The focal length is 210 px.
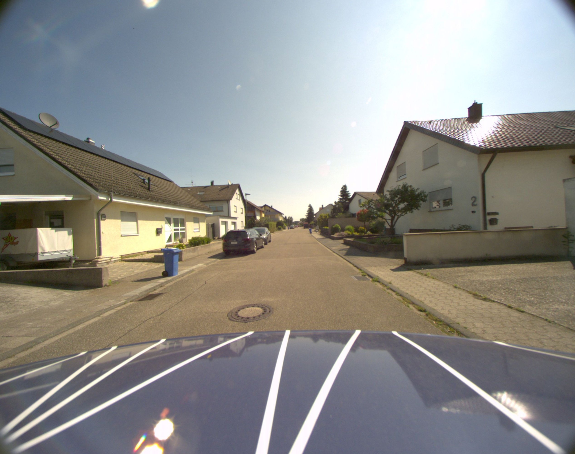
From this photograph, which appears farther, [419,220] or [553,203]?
[419,220]

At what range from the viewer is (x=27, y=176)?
9.25 metres

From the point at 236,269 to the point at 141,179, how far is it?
1204 centimetres

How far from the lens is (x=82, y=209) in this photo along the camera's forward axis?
9.22 meters

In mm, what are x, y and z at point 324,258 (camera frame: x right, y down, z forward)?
(1811, 1542, 10252)

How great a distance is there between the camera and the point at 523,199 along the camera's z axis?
31.3 feet

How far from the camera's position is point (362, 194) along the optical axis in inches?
1535

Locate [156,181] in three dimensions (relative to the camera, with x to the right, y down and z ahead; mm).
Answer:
(-10799, -3706, 17115)

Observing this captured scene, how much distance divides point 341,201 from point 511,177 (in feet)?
133

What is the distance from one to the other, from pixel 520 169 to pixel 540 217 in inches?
94.9

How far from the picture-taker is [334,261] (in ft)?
30.6

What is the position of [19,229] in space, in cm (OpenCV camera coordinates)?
(-1186, 10, 922)

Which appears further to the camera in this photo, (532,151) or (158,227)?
(158,227)

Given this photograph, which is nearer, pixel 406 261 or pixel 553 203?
pixel 406 261

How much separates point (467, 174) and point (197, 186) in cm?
4169

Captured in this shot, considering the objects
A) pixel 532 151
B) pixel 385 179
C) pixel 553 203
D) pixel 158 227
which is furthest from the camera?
pixel 385 179

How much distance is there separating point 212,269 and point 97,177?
297 inches

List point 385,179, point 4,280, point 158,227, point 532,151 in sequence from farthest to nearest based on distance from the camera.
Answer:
1. point 385,179
2. point 158,227
3. point 532,151
4. point 4,280

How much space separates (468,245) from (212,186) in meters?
41.3

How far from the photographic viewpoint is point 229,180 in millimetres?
40378

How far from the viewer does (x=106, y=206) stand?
9.76 meters

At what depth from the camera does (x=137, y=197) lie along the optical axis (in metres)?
11.2

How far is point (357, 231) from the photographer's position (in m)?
22.2
